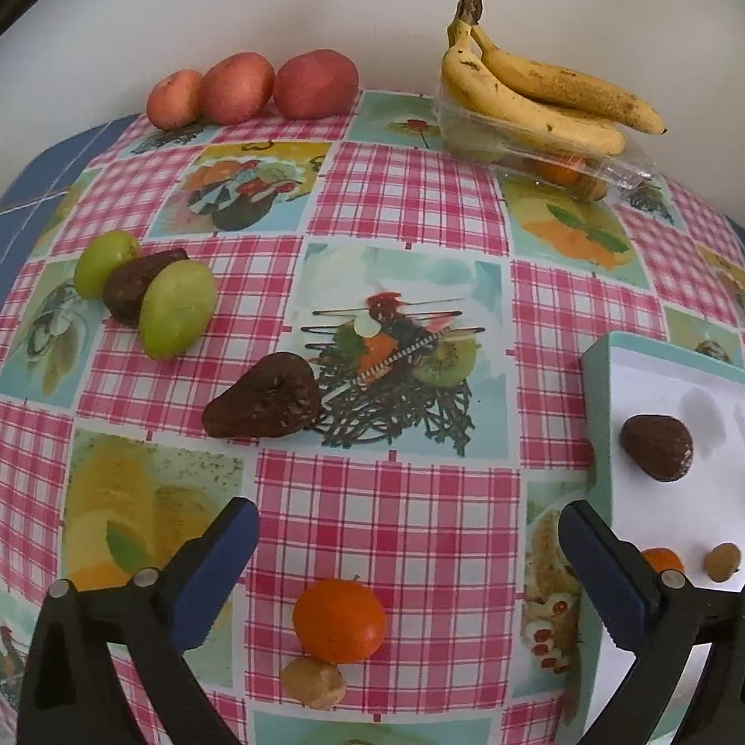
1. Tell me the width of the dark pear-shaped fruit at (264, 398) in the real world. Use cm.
3.0
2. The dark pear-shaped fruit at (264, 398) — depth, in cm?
13.6
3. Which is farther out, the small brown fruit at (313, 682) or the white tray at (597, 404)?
white tray
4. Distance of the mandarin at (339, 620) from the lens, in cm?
10.9
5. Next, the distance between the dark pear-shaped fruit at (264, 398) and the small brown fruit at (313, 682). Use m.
0.118
